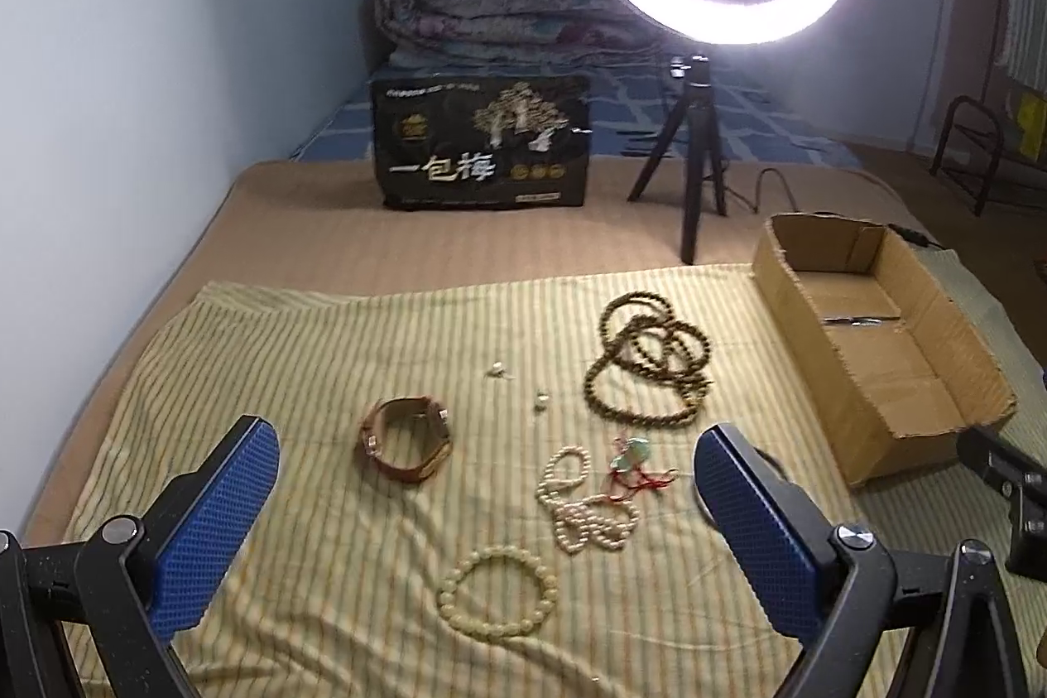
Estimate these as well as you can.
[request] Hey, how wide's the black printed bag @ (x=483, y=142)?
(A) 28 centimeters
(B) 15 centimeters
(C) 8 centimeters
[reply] B
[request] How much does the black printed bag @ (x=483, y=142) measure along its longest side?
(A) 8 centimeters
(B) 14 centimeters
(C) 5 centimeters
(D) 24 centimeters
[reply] D
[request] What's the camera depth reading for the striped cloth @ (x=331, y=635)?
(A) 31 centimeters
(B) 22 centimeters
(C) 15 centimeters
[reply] B
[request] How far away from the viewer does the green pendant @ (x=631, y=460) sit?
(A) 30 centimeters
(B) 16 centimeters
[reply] A
